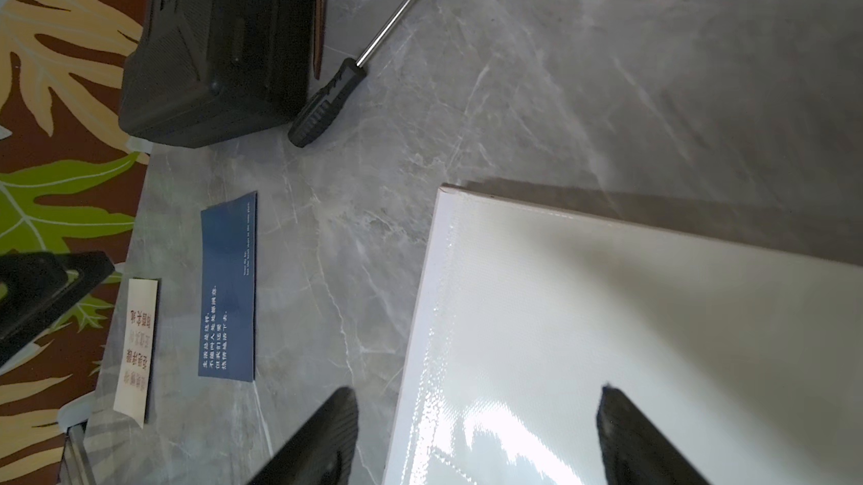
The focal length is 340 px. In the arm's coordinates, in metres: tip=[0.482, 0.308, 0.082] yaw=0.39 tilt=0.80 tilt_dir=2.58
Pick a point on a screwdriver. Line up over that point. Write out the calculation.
Screwdriver: pixel (353, 64)
Where the gripper would land: (549, 360)
Offset right in the picture ≈ -0.127 m
Offset up in the picture ≈ 0.159 m
Picture right, in the arm's axes = (cos(yaw), sin(yaw)) = (cos(0.39), sin(0.39)) = (0.925, 0.380)
Picture up, in the arm's axes = (-sin(yaw), cos(yaw)) = (-0.380, 0.925)
Move = offset right × picture right + offset up × picture up = -0.127 × (0.925, 0.380) + 0.159 × (-0.380, 0.925) = (-0.178, 0.099) m
New position = tip + move = (0.482, 0.308) + (-0.178, 0.099) = (0.304, 0.407) m
Distance to move = √((-0.178)² + 0.099²) = 0.204 m
Lined up before moving (within 0.02 m)? 0.204 ≥ 0.02, so no
